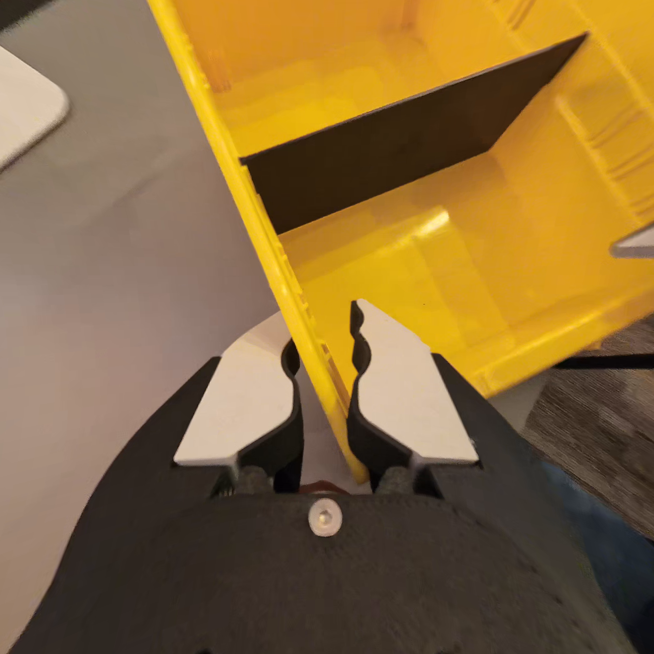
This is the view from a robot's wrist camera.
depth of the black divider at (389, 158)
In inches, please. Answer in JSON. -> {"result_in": 6.7}
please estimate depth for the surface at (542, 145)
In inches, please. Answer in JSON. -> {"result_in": 7.2}
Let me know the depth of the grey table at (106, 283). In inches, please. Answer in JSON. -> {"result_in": 8.2}
